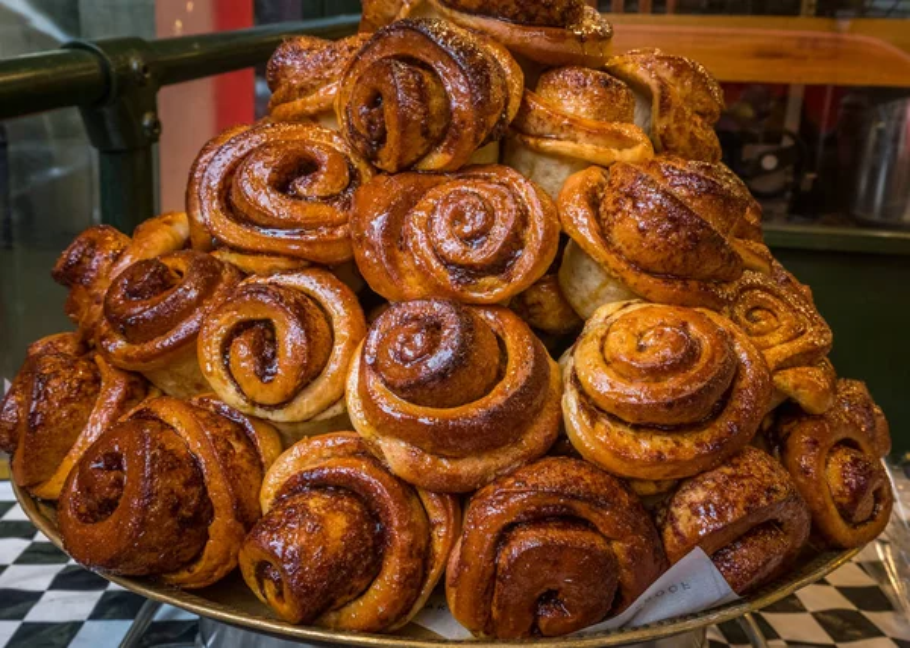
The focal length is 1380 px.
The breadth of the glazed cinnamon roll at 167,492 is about 4in.
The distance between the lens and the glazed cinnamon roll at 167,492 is 23in.
